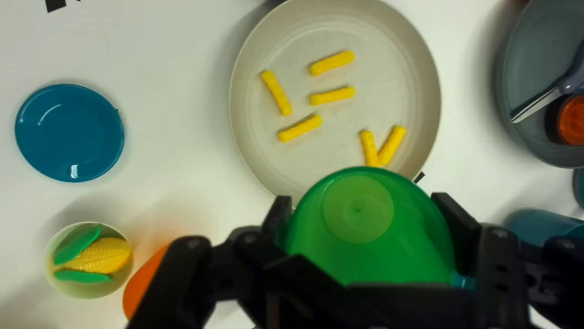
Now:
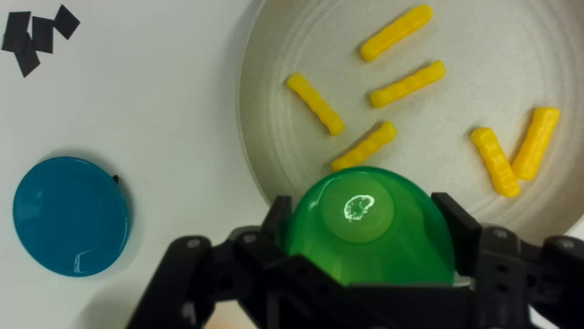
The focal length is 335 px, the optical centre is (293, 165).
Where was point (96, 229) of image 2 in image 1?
[91, 147]
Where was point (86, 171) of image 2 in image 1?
[94, 100]
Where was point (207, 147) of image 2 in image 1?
[195, 104]
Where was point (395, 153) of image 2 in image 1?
[318, 135]
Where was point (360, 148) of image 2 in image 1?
[299, 127]
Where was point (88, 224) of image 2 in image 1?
[84, 141]
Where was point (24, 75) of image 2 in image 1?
[49, 11]
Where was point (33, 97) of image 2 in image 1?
[54, 30]
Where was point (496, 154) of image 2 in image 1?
[371, 147]
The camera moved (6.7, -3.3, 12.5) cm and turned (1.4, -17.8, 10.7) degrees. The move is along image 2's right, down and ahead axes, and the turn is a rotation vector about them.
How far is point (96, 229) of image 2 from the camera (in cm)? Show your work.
In image 1: (91, 147)
Lens distortion: small
With the camera's turn undone = (91, 147) rotated by (-1.4, 17.8, -10.7) degrees = (214, 181)
Shift in x = 214 - 96 = 118 px
Pixels from centre = 214 - 293 = -79 px
Depth = (focal length * move right - pixels from centre * move ahead) / shift = (335 * 6.7 - (-79) * 12.5) / 118 = (2244.5 - (-987.5)) / 118 = 3232 / 118 = 27.4 cm
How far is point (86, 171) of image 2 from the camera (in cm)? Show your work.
In image 1: (94, 100)
Lens distortion: small
With the camera's turn undone = (94, 100) rotated by (-1.4, 17.8, -10.7) degrees = (210, 140)
Shift in x = 210 - 86 = 124 px
Pixels from centre = 210 - 293 = -83 px
Depth = (focal length * move right - pixels from centre * move ahead) / shift = (335 * 6.7 - (-83) * 12.5) / 124 = (2244.5 - (-1037.5)) / 124 = 3282 / 124 = 26.5 cm
